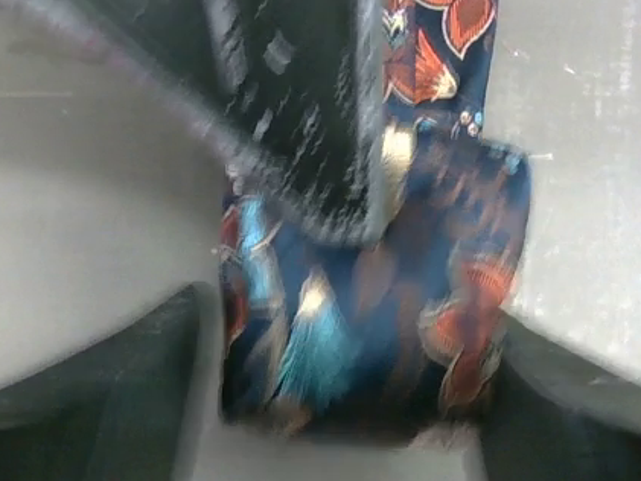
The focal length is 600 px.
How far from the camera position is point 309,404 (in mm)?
104

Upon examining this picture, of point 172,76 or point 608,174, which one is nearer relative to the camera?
point 172,76

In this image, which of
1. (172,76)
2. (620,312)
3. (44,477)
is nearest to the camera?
(44,477)

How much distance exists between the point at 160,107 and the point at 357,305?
0.270 ft

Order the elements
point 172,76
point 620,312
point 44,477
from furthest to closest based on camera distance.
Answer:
point 620,312 → point 172,76 → point 44,477

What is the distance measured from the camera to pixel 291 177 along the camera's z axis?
0.102m

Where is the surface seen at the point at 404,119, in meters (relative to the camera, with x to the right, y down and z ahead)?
(0.015, -0.021, 0.104)

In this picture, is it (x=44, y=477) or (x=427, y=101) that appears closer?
(x=44, y=477)

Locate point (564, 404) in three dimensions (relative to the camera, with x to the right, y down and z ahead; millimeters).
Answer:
(31, 21, 76)

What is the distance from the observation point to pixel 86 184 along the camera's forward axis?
6.00 inches

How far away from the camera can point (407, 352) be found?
102mm

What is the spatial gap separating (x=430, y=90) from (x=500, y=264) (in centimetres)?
3.4

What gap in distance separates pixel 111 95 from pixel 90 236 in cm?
3.7

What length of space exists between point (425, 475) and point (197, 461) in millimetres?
57

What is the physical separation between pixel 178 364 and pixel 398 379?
0.045m

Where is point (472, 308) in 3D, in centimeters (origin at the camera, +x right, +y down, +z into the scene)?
(2.6, 1.2, 10.3)

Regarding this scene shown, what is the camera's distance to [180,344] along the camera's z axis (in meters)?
0.120

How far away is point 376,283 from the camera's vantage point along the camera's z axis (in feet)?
0.339

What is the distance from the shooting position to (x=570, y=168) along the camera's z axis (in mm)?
150

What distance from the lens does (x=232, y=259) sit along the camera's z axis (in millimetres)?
107

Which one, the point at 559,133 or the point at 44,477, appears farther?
the point at 559,133

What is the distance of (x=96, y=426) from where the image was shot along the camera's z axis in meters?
0.080

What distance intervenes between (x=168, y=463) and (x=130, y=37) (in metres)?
0.076
